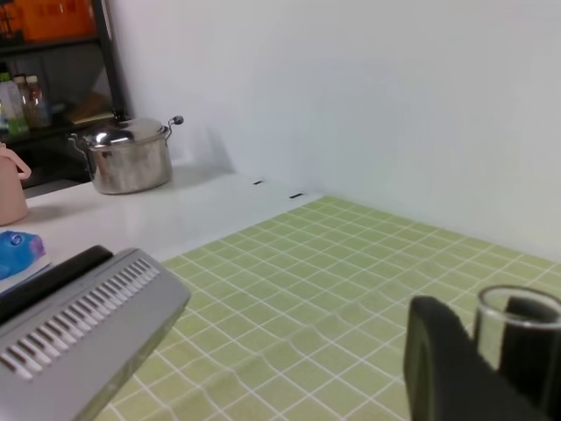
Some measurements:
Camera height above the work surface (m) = 0.36
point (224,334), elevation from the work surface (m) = 0.00
